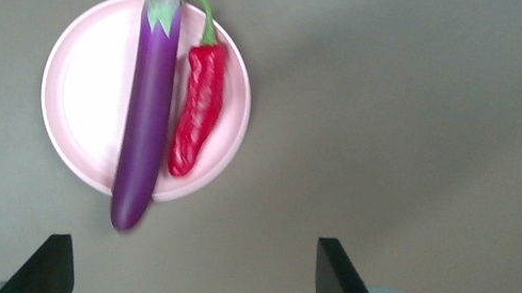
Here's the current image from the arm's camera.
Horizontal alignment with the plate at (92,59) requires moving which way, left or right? left
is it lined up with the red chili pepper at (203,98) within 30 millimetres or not no
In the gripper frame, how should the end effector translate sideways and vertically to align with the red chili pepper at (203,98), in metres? 0.008 to the left / 0.049 up
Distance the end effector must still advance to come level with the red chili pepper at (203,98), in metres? 0.229
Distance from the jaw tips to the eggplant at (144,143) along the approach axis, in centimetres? 20.6
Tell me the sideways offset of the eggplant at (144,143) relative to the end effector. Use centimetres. 5.9 to the left
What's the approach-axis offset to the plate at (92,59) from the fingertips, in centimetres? 25.0
